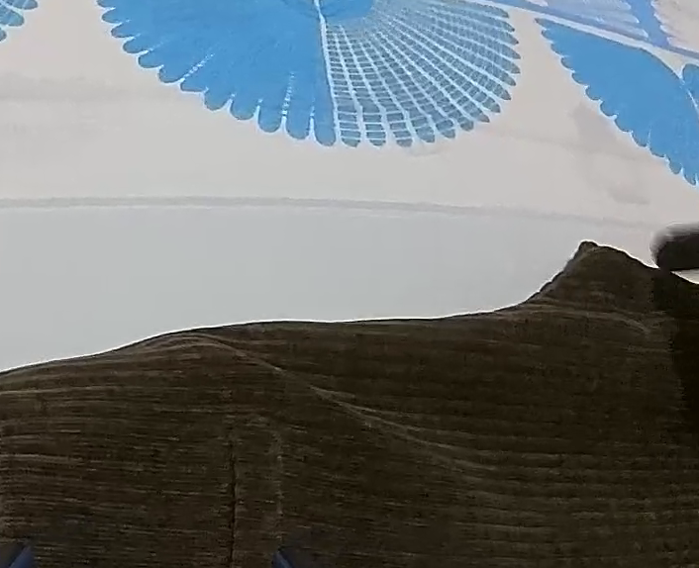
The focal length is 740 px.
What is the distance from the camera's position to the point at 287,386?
0.803 ft

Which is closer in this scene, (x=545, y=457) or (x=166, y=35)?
(x=545, y=457)

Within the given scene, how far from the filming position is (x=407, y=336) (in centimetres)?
28.0

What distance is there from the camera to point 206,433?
222 millimetres

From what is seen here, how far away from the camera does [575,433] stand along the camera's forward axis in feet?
0.925

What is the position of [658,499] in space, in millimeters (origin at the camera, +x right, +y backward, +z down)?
(134, -282, 83)

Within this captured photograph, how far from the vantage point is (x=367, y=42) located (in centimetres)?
42.8

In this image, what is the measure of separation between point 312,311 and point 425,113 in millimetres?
152

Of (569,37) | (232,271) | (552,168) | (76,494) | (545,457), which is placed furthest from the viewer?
(569,37)

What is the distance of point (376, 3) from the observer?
1.491 ft

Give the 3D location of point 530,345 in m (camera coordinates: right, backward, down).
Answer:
(0.074, -0.292, 0.023)

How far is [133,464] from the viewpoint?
0.204m

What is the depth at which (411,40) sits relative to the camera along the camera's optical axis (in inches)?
17.41

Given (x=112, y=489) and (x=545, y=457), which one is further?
(x=545, y=457)

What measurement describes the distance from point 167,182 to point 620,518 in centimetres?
24.2

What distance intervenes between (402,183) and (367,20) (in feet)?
0.435

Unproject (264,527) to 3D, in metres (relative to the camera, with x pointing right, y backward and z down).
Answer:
(-0.024, -0.215, 0.074)

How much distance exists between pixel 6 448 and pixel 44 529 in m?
0.026

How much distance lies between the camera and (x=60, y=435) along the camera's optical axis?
19.8cm

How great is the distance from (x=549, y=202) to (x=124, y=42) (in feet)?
0.802

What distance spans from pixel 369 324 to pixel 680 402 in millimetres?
147

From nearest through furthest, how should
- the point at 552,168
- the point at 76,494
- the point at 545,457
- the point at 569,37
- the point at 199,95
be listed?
the point at 76,494 < the point at 545,457 < the point at 199,95 < the point at 552,168 < the point at 569,37

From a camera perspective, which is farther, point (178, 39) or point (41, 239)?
point (178, 39)
